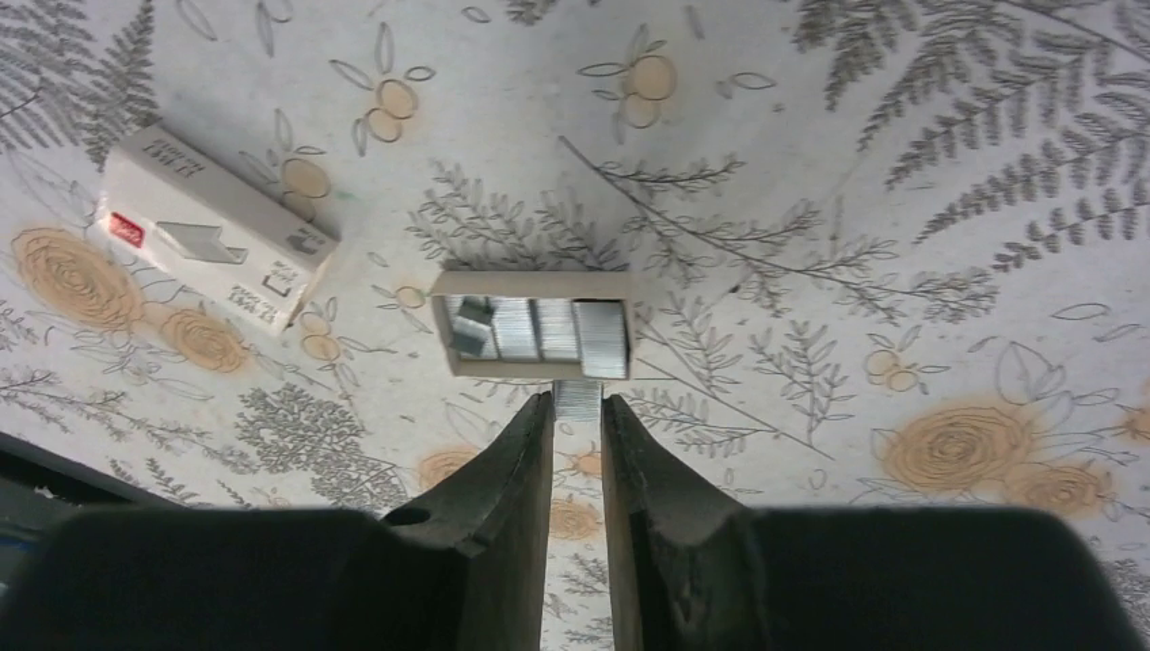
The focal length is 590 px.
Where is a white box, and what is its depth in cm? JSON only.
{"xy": [189, 217], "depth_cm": 14.9}
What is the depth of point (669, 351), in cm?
17.8
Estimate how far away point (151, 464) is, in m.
0.249
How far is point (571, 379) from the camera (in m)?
0.173
